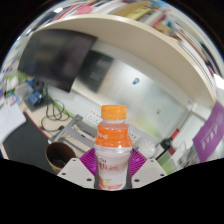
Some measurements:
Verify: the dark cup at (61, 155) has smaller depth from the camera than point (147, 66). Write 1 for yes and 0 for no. 1
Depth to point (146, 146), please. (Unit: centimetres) Approximately 38.0 cm
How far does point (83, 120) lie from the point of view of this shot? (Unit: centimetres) Approximately 48.7 cm
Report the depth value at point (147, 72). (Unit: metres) Approximately 0.371 m
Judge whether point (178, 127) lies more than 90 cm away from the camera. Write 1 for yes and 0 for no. 0
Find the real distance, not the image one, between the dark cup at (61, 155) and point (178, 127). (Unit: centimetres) Approximately 61.0 cm
